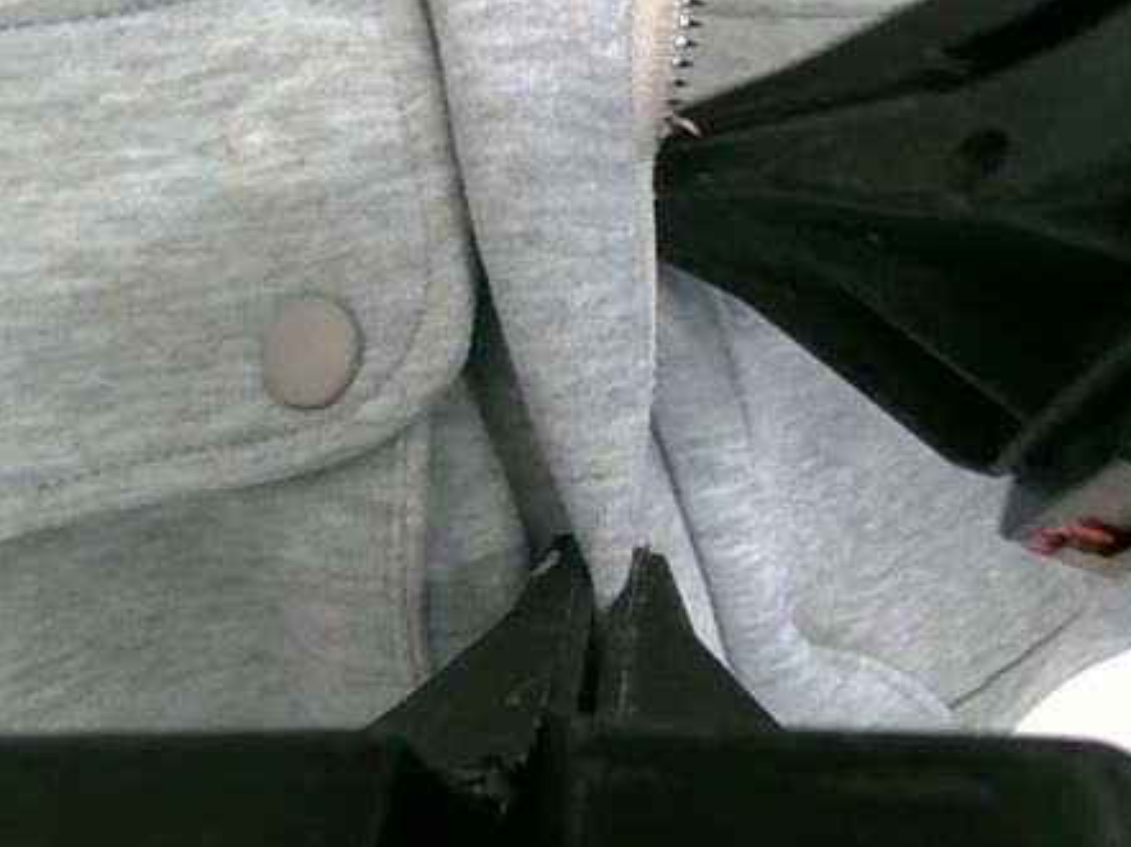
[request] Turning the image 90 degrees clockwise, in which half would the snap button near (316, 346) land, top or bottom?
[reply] top
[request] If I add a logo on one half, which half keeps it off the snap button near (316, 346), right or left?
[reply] right
